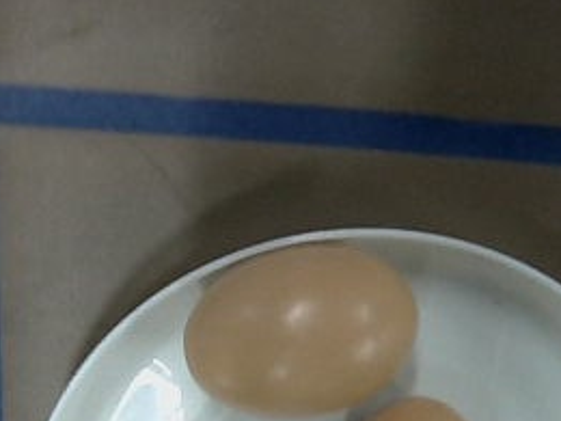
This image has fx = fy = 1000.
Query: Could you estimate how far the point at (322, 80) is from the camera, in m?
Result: The camera is 0.257 meters from the point at (322, 80).
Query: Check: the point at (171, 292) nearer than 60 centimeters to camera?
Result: Yes
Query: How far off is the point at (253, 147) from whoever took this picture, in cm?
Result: Approximately 26.1 centimeters.
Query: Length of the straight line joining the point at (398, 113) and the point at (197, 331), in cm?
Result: Roughly 7.6 centimeters.
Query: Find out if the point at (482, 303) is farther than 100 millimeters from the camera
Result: Yes
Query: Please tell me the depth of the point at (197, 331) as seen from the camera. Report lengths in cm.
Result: Roughly 24.2 centimeters from the viewpoint.
